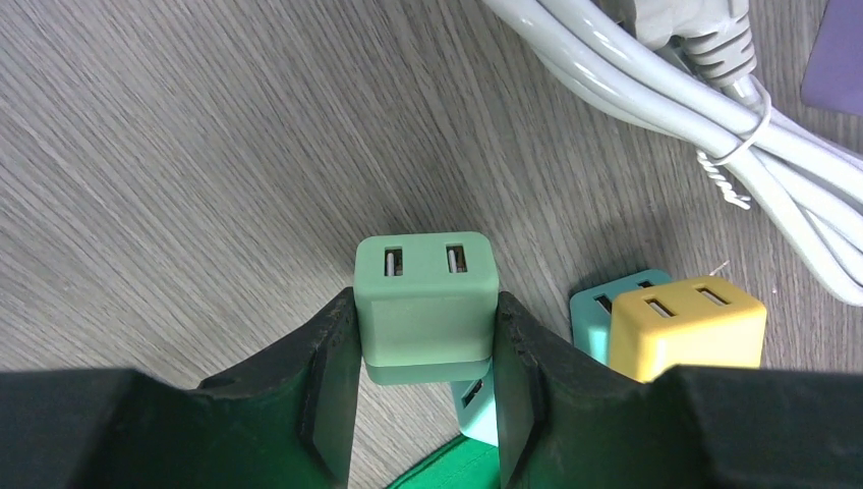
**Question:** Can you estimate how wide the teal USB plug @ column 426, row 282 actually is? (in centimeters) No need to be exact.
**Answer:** Around 4 cm

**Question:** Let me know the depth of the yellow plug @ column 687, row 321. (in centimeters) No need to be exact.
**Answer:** Around 13 cm

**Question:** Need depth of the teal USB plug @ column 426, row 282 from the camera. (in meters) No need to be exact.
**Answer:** Around 0.12 m

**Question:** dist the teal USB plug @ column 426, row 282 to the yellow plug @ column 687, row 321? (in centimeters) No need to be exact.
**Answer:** Around 8 cm

